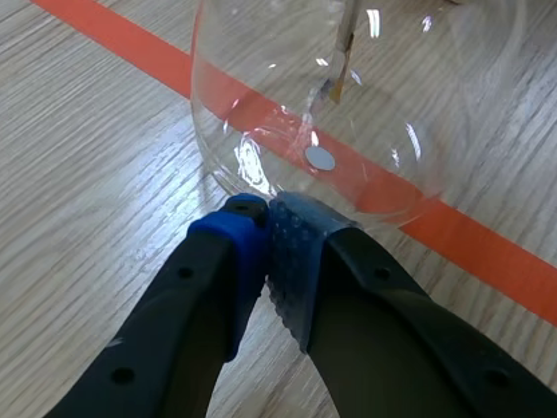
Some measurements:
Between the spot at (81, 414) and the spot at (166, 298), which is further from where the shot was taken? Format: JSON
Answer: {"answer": "spot at (166, 298)"}
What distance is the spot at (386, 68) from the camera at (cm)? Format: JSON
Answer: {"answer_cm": 22.5}
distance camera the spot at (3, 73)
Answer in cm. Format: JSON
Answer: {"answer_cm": 21.3}
